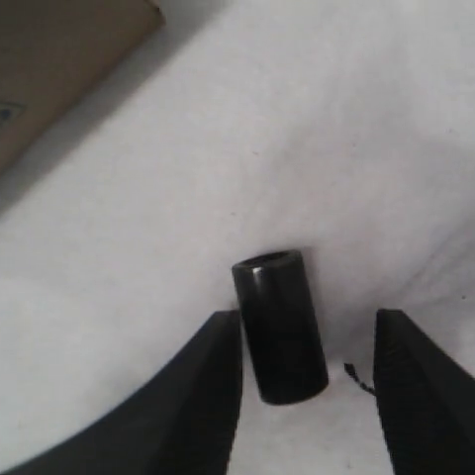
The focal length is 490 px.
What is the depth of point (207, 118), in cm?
12.8
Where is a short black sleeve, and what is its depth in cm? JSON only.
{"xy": [280, 328], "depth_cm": 12.1}
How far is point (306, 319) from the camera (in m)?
0.12
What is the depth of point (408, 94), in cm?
12.5
